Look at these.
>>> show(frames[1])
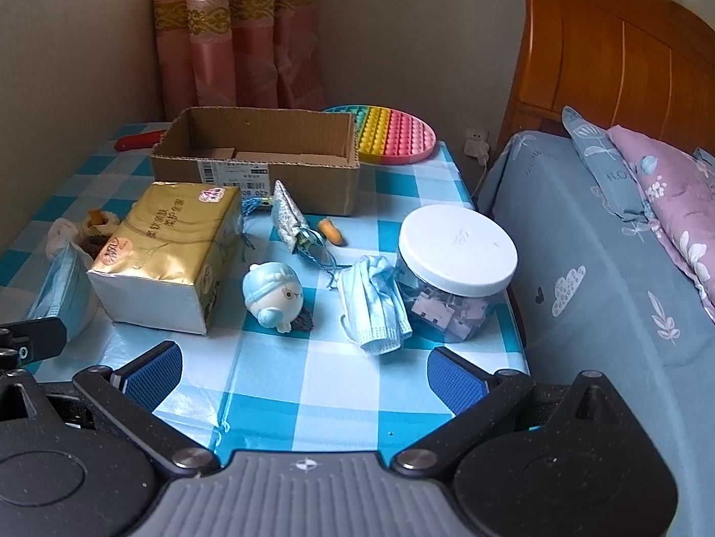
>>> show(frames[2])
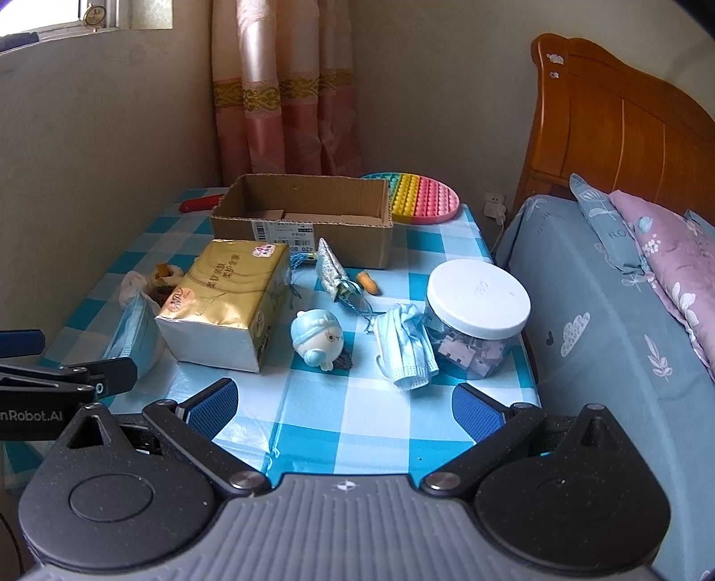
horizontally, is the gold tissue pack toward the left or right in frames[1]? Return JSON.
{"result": "left"}
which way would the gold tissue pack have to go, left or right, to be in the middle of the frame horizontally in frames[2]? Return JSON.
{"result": "right"}
